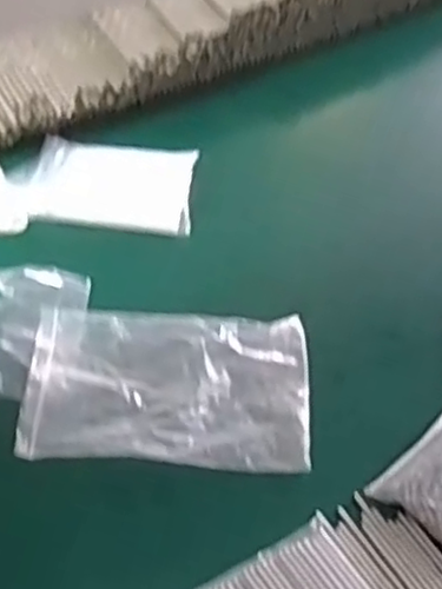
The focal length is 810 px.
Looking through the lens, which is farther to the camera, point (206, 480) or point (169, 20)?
point (169, 20)

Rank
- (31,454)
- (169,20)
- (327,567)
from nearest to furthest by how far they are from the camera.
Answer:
(327,567) < (31,454) < (169,20)

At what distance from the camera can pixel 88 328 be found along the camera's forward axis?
2.918ft

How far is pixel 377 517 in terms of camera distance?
2.430ft

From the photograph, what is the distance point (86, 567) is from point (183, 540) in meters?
0.10

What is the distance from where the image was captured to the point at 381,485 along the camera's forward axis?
2.475 ft

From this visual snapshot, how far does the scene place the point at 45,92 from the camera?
1.07 metres

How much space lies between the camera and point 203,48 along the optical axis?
3.714 ft

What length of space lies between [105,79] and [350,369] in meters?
0.52

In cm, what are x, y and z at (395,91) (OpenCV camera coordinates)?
(26.1, -30.2, 129.1)

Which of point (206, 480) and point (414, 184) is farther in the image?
point (414, 184)

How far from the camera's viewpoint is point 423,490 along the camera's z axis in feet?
2.42

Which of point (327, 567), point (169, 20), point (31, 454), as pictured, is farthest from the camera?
point (169, 20)

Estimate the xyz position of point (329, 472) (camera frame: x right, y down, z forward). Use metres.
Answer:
(0.104, 0.172, 0.771)

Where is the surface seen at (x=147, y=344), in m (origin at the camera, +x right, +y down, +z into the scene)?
(-0.079, 0.055, 0.869)

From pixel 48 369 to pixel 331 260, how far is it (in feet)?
1.26

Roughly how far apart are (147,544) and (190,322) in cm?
25.4

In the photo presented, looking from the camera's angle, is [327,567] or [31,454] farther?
[31,454]

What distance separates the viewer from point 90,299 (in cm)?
93.0

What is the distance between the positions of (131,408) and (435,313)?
0.36 meters

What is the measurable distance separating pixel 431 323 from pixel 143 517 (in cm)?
38.8

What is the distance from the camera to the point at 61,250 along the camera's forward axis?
0.99m

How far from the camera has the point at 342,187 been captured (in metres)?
1.15
